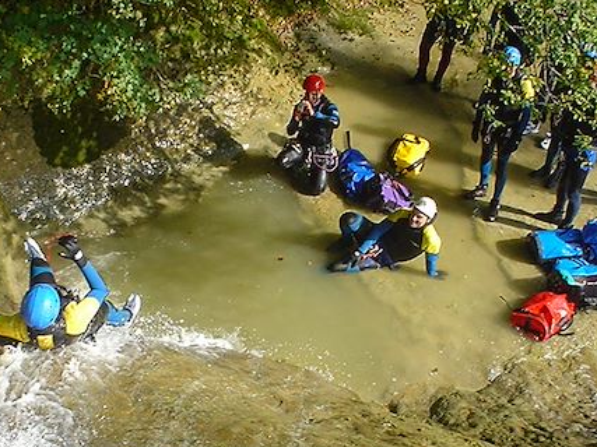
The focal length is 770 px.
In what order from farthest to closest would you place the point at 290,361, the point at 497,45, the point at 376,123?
the point at 376,123, the point at 497,45, the point at 290,361

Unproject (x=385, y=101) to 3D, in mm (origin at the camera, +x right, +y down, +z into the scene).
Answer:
(1279, -1829, 11719)

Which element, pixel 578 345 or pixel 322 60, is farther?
pixel 322 60

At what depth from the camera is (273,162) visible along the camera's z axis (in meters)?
10.2

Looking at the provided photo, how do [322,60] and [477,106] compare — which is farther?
[322,60]

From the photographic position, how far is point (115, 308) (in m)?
7.45

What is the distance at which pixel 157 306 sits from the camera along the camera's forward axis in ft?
26.3

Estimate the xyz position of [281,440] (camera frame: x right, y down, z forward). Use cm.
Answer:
(-13, 165, 583)

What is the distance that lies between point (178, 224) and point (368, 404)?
3.24 meters

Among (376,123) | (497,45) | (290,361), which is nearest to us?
(290,361)

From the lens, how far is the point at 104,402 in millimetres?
6087

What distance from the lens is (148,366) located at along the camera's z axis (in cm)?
685

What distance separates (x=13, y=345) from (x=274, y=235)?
3.60 metres

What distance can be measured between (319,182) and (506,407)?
3.52m

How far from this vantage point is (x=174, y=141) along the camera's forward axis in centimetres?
995

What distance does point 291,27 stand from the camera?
12.3 m

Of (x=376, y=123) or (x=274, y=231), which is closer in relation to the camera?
(x=274, y=231)

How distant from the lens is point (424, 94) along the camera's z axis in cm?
1199

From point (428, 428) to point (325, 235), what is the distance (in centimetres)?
306

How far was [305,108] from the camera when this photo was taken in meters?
9.88

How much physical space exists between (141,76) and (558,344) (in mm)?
5261

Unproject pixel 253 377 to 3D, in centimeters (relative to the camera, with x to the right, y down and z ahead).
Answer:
(-42, 145, 720)

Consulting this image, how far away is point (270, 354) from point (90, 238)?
2562mm
